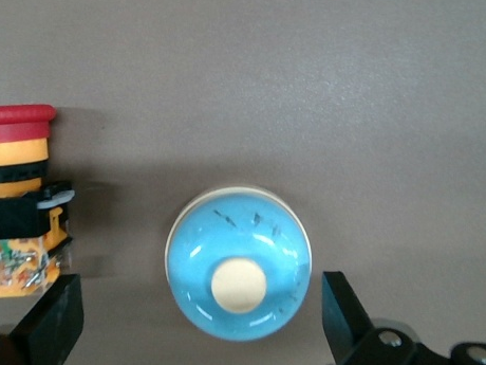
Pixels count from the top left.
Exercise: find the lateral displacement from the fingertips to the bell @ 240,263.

Right 0.015 meters

